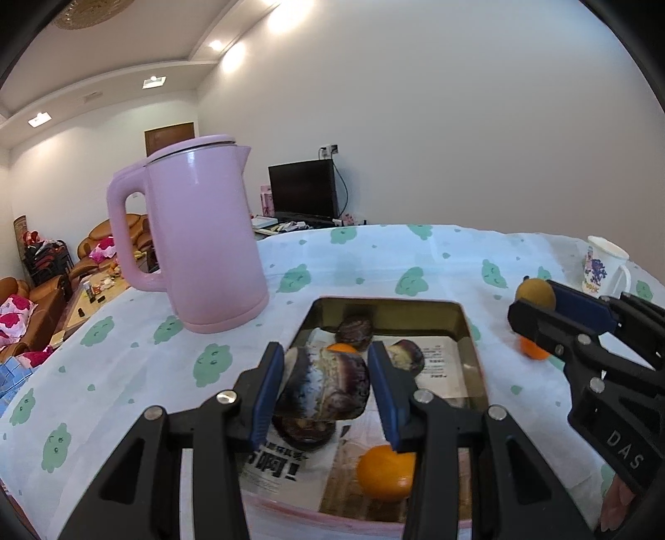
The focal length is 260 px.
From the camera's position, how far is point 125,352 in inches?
9.51

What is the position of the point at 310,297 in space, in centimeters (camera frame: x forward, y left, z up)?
(35.0, 2.1, -1.8)

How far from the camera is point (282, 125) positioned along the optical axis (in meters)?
1.944

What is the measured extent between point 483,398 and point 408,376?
0.296ft

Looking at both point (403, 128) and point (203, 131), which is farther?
point (203, 131)

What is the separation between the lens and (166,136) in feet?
9.769

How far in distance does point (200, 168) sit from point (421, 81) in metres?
1.477

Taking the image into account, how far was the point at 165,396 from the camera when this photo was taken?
194mm

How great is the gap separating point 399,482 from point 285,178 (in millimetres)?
2139

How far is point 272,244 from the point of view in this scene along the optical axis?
41.8 cm

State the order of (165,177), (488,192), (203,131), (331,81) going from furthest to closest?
(203,131), (331,81), (488,192), (165,177)

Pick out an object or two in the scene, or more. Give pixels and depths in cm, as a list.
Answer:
- tall pink kettle [199, 245]: 25.3 cm
- tin tray [386, 300]: 24.2 cm

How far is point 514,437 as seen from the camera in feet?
0.162

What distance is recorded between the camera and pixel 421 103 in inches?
43.37

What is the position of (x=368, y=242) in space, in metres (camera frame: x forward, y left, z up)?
(0.401, -0.067, 0.067)

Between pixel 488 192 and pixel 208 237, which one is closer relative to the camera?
pixel 208 237

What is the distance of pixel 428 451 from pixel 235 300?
0.906 feet

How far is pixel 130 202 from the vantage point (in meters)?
2.916
